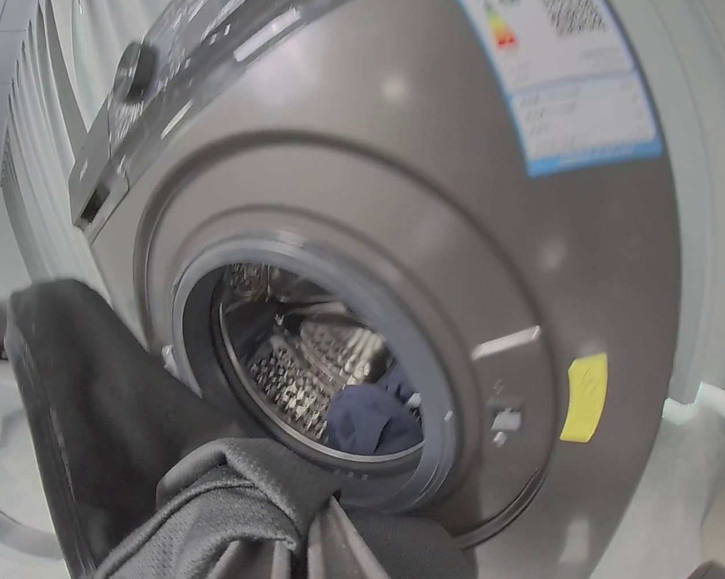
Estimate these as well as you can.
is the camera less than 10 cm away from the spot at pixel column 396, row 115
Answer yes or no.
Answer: No.
